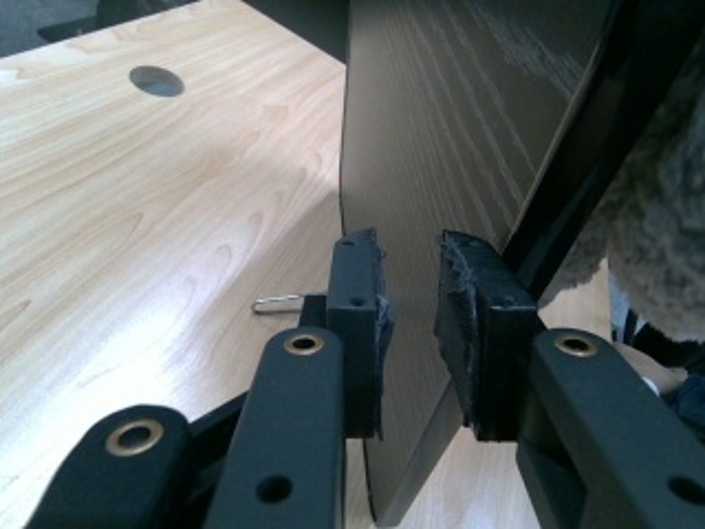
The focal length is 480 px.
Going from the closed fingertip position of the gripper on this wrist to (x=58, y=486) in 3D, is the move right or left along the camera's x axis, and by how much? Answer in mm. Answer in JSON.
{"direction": "left", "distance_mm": 44}

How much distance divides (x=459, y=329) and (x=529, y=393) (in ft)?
0.05

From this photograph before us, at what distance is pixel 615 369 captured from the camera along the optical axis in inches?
2.65

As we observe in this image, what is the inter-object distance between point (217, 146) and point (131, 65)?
126 millimetres

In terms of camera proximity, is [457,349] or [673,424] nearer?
[673,424]

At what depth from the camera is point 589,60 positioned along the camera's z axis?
0.06 m

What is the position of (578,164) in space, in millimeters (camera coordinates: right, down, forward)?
(34, -15, 72)

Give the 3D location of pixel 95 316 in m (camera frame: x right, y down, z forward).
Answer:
(-0.154, 0.031, 0.288)

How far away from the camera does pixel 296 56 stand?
595 millimetres

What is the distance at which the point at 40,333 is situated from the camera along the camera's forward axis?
10.60 inches

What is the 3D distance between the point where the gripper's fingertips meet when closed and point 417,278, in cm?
6.9

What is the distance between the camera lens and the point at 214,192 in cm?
39.1

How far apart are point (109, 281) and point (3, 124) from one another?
0.16m

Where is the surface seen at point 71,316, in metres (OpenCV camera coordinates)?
(-0.165, 0.030, 0.282)

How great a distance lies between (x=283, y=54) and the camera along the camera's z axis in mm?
587

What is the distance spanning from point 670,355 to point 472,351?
629mm

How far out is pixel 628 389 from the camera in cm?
6.3

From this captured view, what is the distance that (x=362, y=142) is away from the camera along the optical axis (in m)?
0.32

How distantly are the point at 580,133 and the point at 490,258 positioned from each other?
29 millimetres

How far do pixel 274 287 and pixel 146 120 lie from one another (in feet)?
0.64

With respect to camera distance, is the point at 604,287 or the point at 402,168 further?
the point at 604,287

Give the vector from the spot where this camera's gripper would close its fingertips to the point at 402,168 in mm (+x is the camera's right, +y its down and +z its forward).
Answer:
(9, -43, 94)

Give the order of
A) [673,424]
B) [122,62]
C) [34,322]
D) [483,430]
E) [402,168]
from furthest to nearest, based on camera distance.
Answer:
[122,62] → [34,322] → [402,168] → [483,430] → [673,424]

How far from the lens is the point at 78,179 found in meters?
0.35

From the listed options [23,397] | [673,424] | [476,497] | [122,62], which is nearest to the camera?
[673,424]

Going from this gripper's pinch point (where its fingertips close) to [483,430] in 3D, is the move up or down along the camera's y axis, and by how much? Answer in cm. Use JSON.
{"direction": "down", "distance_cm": 2.8}
